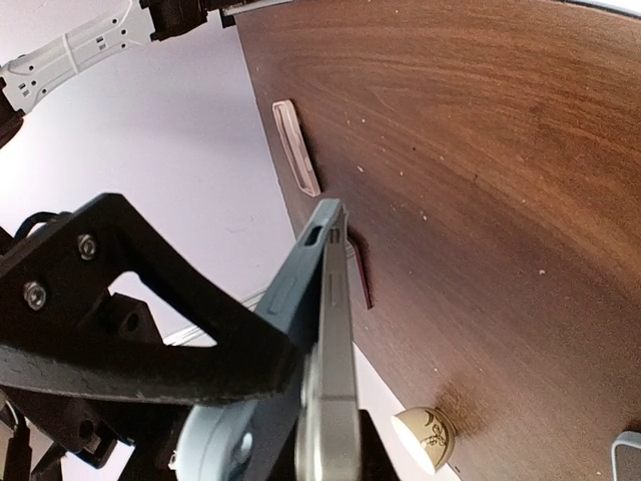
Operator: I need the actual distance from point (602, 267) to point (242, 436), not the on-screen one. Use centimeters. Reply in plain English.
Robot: distance from point (602, 267) to point (242, 436) is roughly 18.6 centimeters
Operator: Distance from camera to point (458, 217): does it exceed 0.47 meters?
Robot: No.
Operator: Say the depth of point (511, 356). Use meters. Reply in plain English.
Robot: Seen from the camera, point (511, 356) lies at a depth of 0.251 meters.
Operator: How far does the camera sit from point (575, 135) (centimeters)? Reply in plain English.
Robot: The depth of point (575, 135) is 12.8 centimeters.
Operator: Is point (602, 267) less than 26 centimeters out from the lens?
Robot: Yes.
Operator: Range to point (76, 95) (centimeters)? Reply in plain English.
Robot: Looking through the camera, point (76, 95) is about 46.3 centimeters away.
